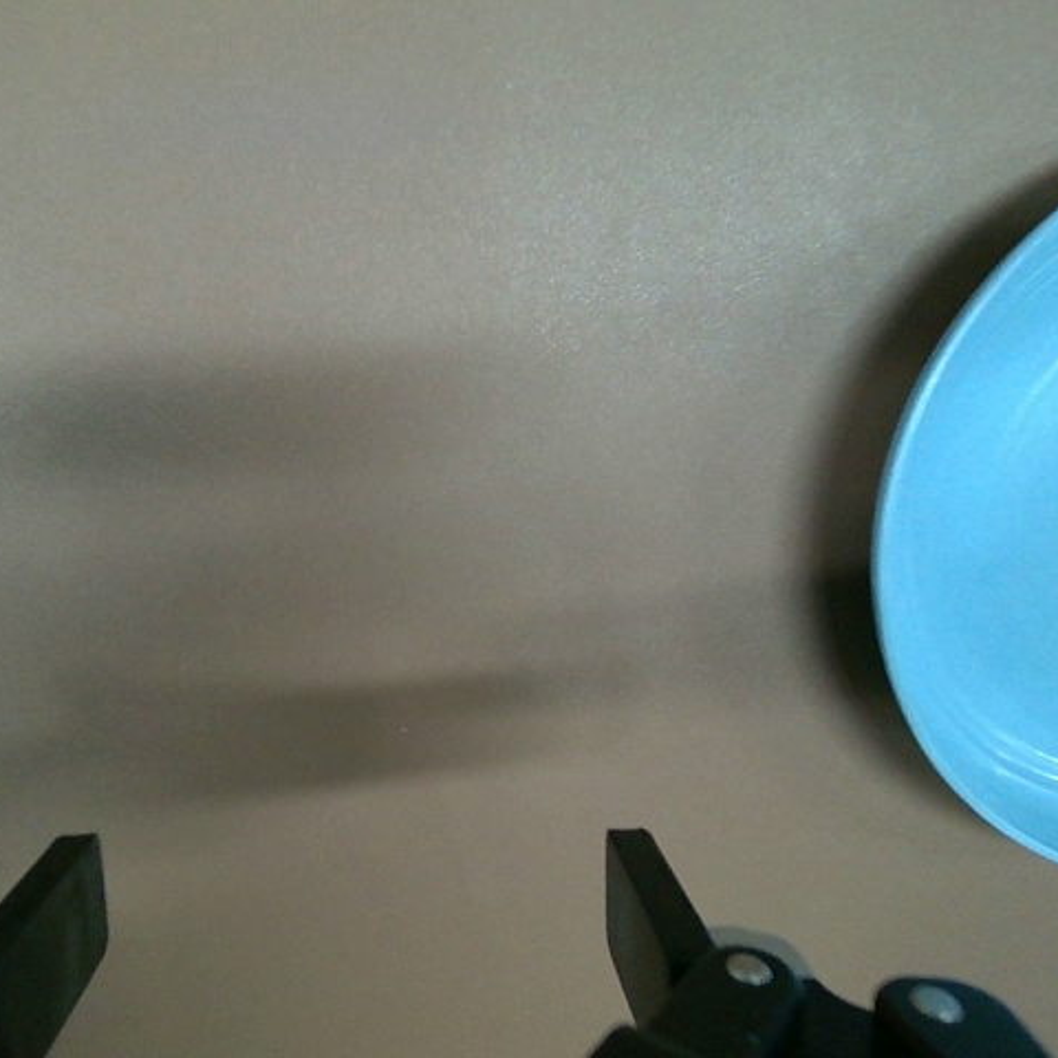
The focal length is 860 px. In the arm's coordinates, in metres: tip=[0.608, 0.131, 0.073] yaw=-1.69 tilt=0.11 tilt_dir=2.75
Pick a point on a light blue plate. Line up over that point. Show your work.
Light blue plate: at (992, 541)
Where the gripper would land: (379, 688)
Gap right in the image ≈ 0.162 m
Gap up in the image ≈ 0.042 m
Image right, in the arm's axes = (cos(yaw), sin(yaw)) = (cos(-1.69), sin(-1.69)) = (-0.119, -0.993)
Image up, in the arm's axes = (-sin(yaw), cos(yaw)) = (0.993, -0.119)
Move = gap right × image right + gap up × image up = 0.162 × (-0.119, -0.993) + 0.042 × (0.993, -0.119) = (0.022, -0.166) m
Target = tip + move = (0.608, 0.131) + (0.022, -0.166) = (0.630, -0.035) m
Distance to move = √(0.022² + (-0.166)²) = 0.167 m
Lined up before the move (within 0.02 m)? 0.167 ≥ 0.02, so no
